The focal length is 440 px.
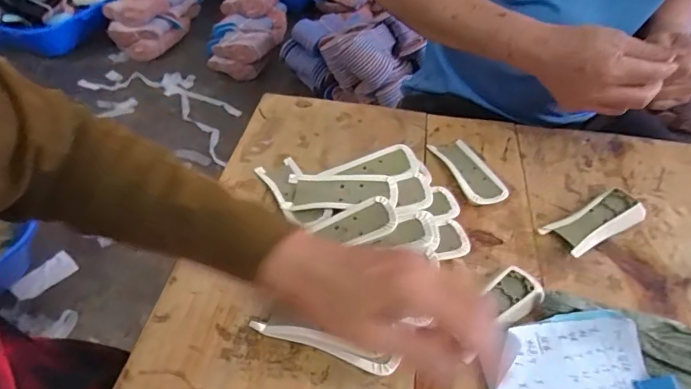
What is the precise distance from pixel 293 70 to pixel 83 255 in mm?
1054

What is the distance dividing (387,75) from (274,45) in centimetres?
53.9

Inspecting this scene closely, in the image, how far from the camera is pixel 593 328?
37.5cm

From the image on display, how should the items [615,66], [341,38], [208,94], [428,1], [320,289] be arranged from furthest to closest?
1. [208,94]
2. [341,38]
3. [428,1]
4. [615,66]
5. [320,289]

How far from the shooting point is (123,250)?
4.292 ft

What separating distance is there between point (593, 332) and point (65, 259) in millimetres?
1341

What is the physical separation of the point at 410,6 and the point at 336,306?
18.53 inches

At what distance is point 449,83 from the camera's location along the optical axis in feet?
2.815

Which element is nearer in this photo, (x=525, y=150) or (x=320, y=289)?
(x=320, y=289)

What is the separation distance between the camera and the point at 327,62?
5.555ft

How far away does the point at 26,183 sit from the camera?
268 mm

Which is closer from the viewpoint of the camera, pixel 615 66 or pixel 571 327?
pixel 571 327

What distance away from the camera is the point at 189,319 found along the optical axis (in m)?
0.390

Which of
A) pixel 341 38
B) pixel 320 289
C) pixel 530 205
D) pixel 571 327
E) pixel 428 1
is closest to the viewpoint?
pixel 320 289

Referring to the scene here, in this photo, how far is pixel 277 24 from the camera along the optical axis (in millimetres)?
2112

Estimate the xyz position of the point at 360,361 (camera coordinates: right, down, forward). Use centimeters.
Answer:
(1.2, 13.5, 35.6)

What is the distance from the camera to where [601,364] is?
36.4 centimetres

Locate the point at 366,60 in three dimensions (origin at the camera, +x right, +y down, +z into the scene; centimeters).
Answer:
(7.9, -50.8, 166.8)

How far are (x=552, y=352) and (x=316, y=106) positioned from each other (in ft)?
1.337

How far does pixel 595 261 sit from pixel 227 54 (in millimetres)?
1732

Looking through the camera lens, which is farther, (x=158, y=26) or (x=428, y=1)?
(x=158, y=26)

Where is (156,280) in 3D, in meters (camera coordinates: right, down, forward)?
(-0.550, 0.249, 1.281)

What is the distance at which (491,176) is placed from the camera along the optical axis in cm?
51.8
